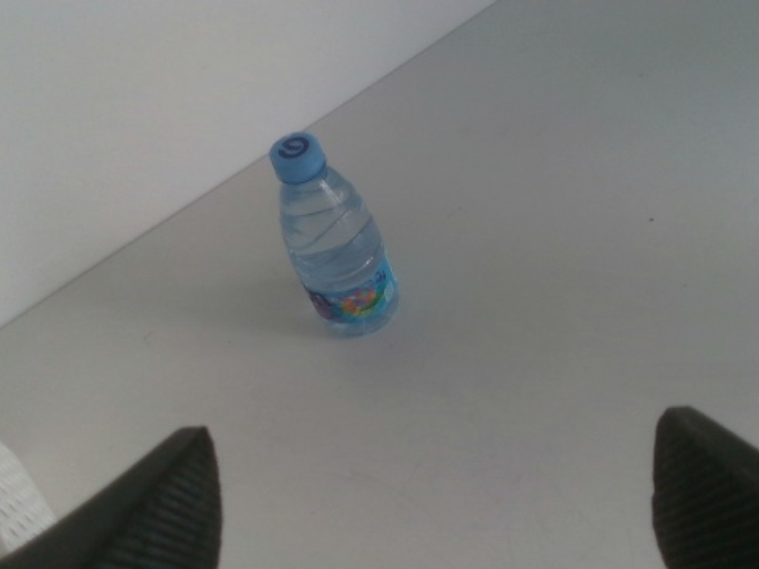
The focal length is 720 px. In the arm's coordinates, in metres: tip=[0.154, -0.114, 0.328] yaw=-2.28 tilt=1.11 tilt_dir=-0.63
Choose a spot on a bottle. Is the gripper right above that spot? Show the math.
Bottle: at (336, 237)
Going straight down, the gripper lands: below the image
Error right in the image ~ -0.094 m
Error up in the image ~ 0.280 m
Image right, in the arm's axes = (cos(yaw), sin(yaw)) = (cos(-2.28), sin(-2.28)) = (-0.651, -0.759)
Image up, in the arm's axes = (-sin(yaw), cos(yaw)) = (0.759, -0.651)
Move = error right * image right + error up * image up = -0.094 * (-0.651, -0.759) + 0.280 * (0.759, -0.651) = (0.274, -0.111) m
New position = tip + move = (0.154, -0.114) + (0.274, -0.111) = (0.428, -0.225) m
Distance to move = sqrt(0.274**2 + (-0.111)**2) = 0.296 m
Lined up (within 0.02 m)? 0.296 >= 0.02, so no
